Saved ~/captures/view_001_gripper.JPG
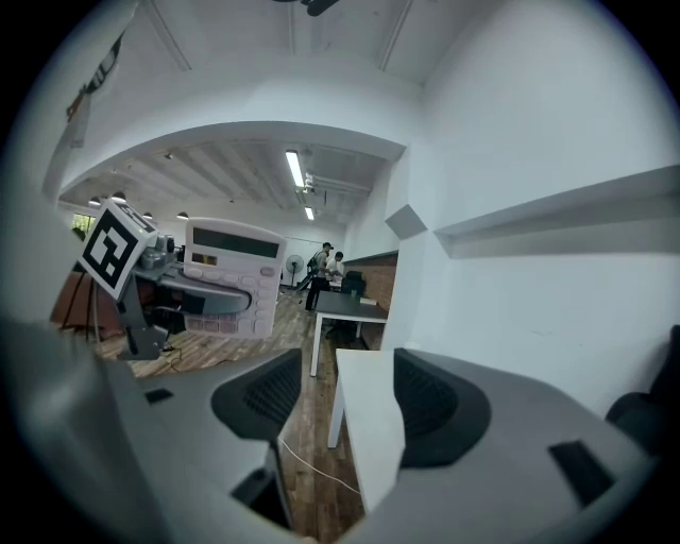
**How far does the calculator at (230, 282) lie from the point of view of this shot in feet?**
0.5

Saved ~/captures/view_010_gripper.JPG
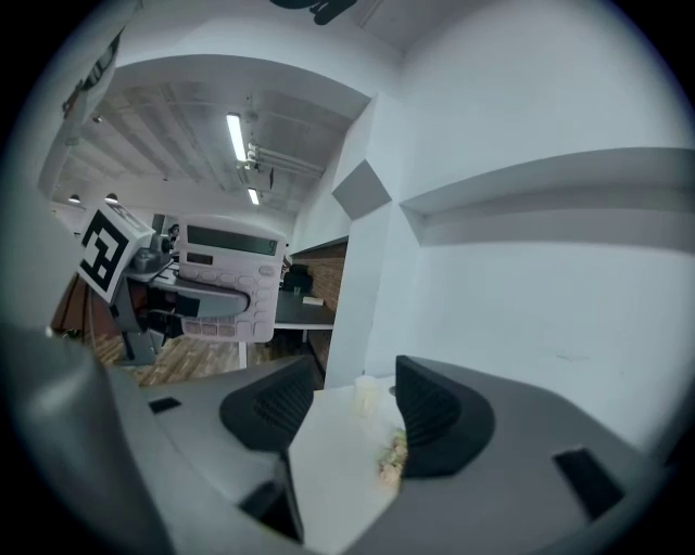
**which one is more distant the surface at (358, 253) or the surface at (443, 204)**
surface at (358, 253)

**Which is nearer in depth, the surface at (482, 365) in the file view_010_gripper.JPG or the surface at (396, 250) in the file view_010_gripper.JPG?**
surface at (482, 365) in the file view_010_gripper.JPG

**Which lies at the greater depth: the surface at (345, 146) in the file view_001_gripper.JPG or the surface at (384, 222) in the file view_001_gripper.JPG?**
surface at (384, 222) in the file view_001_gripper.JPG

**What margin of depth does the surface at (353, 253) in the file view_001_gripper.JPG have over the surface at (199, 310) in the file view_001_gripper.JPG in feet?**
12.5

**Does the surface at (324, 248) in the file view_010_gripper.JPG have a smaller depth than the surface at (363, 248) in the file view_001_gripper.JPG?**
yes

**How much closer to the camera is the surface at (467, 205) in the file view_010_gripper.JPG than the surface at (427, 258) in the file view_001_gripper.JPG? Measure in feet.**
1.3

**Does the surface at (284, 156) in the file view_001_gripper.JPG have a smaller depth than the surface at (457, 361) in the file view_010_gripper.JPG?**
no

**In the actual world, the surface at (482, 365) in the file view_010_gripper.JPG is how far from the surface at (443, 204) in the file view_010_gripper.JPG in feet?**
1.9

